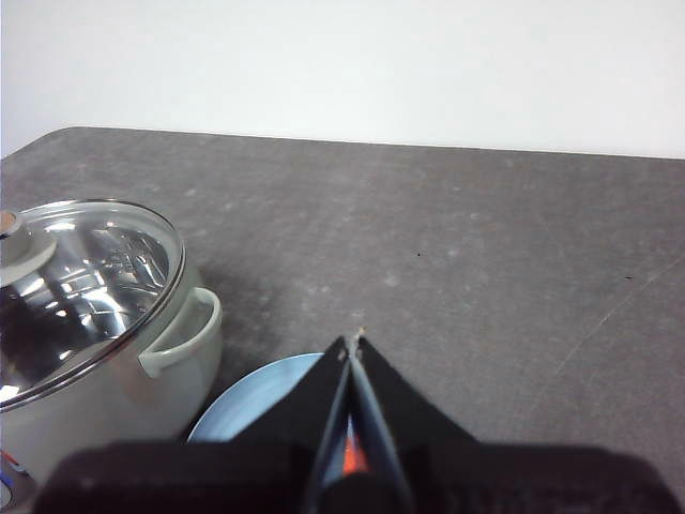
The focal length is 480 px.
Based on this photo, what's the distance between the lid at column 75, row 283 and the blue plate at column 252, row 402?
0.206 m
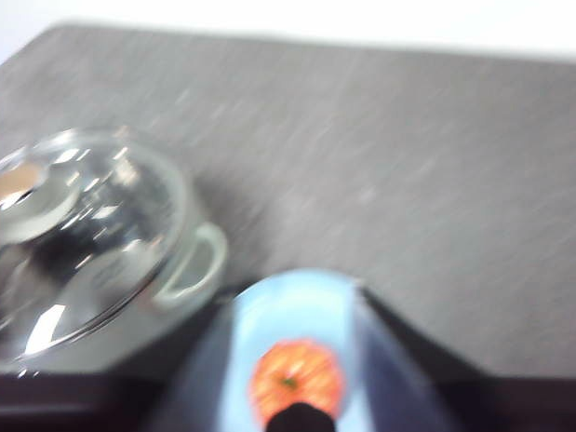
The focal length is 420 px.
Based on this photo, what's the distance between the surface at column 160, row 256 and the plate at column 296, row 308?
0.163 m
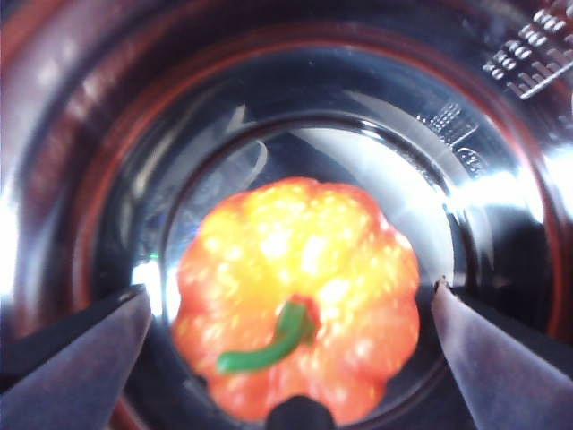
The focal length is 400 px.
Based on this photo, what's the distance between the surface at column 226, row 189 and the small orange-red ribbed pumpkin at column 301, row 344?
0.081 m
